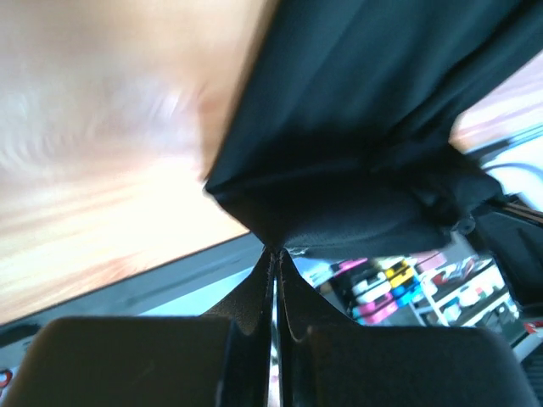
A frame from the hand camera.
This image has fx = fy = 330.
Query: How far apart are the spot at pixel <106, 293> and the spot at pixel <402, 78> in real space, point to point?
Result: Going straight from the spot at pixel <106, 293> to the spot at pixel <402, 78> covers 10.0 inches.
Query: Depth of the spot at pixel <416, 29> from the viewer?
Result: The camera is separated from the spot at pixel <416, 29> by 5.5 inches.
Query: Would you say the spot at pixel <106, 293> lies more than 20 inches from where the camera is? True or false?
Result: false
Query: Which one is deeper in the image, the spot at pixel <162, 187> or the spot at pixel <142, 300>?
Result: Between the spot at pixel <142, 300> and the spot at pixel <162, 187>, the object deeper in the scene is the spot at pixel <142, 300>.
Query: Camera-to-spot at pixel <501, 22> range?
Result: From the viewpoint of this photo, the spot at pixel <501, 22> is 6.4 inches away.
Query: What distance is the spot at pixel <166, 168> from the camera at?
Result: The distance from the camera to the spot at pixel <166, 168> is 5.9 inches.
